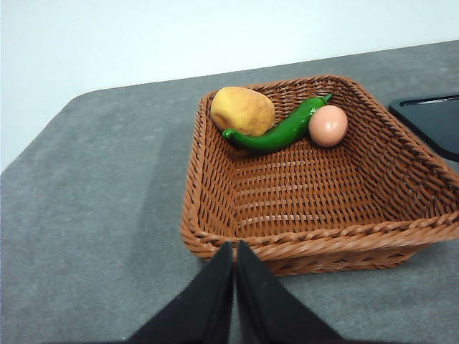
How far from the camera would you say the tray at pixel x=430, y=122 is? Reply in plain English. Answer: The camera is 41.7 centimeters from the tray at pixel x=430, y=122.
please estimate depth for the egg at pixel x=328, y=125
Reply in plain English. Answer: The egg at pixel x=328, y=125 sits about 35.6 centimeters away.
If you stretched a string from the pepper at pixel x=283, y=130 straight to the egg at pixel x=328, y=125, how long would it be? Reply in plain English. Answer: Estimated: 5.0 centimeters.
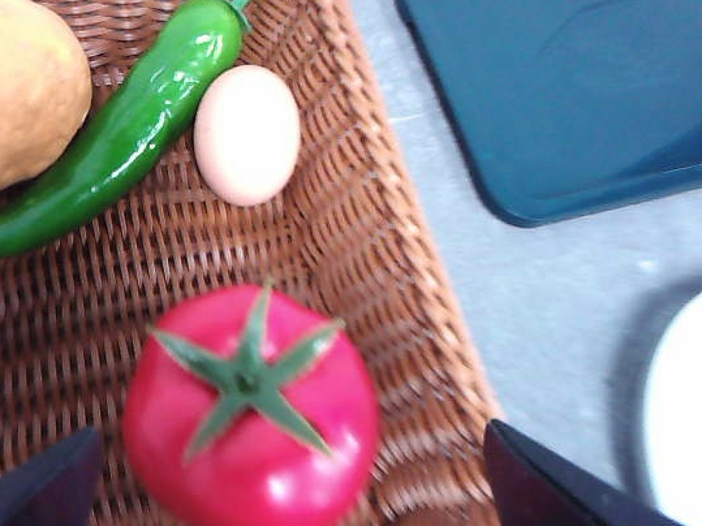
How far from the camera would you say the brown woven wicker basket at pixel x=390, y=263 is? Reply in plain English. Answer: The camera is 21.8 centimeters from the brown woven wicker basket at pixel x=390, y=263.
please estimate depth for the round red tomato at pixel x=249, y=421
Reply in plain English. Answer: The round red tomato at pixel x=249, y=421 sits about 16.7 centimeters away.
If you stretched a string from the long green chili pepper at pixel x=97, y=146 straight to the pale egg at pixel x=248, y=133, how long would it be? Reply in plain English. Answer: Estimated: 6.0 centimeters.
